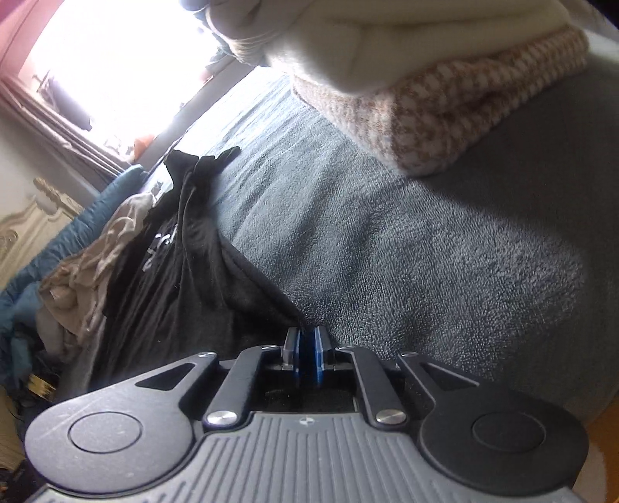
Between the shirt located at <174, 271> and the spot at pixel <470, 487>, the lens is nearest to the spot at pixel <470, 487>.
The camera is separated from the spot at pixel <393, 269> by 5.6 inches.
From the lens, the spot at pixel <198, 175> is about 16.0 inches away.
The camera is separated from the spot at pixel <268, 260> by 8.1 inches.
